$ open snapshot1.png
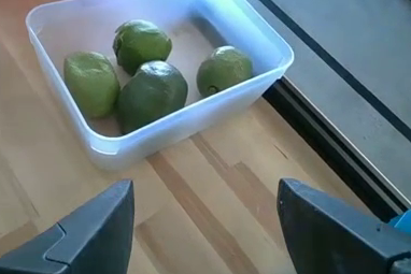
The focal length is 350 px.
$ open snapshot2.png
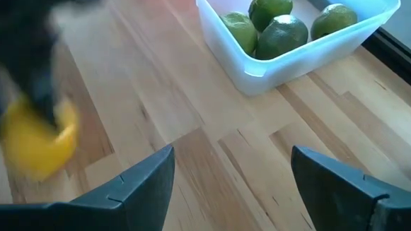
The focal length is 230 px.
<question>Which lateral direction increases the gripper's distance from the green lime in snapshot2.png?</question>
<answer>left</answer>
